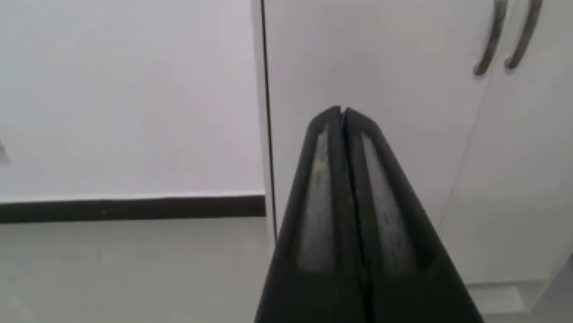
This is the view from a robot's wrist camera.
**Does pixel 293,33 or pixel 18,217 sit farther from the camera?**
pixel 18,217

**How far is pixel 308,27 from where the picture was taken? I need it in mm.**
483

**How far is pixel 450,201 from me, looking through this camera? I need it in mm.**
712

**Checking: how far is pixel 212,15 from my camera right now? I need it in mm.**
803

